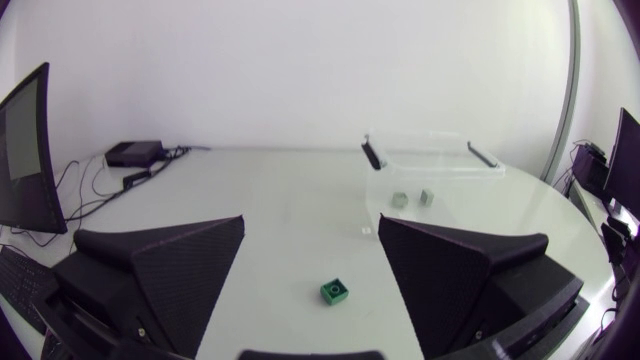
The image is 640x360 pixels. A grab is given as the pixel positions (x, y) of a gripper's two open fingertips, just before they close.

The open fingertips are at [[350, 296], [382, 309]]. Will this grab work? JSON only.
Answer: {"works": false, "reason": "misses"}

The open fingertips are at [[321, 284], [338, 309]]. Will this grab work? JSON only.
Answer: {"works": true}

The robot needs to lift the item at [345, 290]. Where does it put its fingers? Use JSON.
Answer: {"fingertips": [[318, 287], [349, 302]]}

